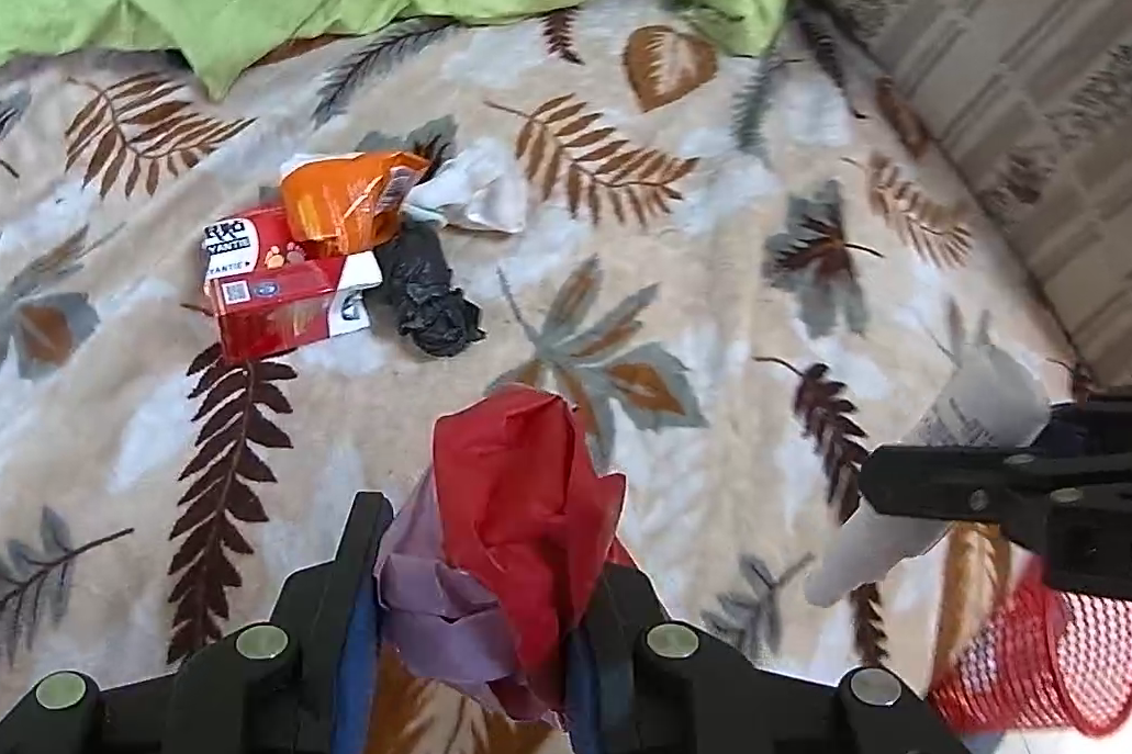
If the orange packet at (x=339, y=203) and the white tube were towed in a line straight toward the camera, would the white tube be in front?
yes

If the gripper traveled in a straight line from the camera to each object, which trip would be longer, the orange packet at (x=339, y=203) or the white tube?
the orange packet

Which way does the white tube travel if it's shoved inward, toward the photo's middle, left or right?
left

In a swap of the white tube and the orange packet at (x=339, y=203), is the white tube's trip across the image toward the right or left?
left

